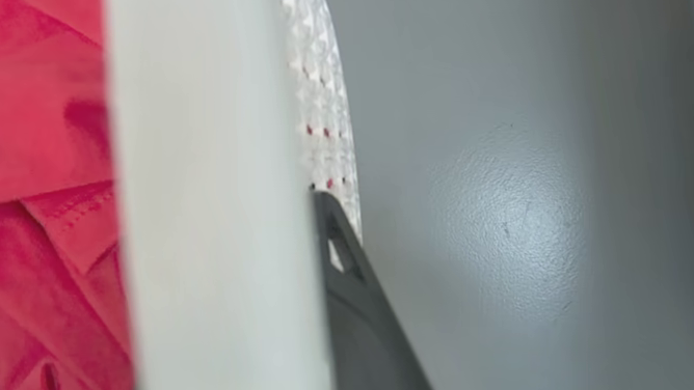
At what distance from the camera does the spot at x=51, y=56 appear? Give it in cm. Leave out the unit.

11.5

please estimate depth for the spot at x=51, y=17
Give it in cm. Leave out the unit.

11.7

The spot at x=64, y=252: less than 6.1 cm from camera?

no

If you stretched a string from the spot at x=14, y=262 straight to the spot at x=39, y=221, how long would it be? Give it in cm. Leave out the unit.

1.3

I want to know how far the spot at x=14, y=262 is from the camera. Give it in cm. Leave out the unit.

11.4

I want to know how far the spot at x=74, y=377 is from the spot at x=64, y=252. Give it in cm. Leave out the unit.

3.5

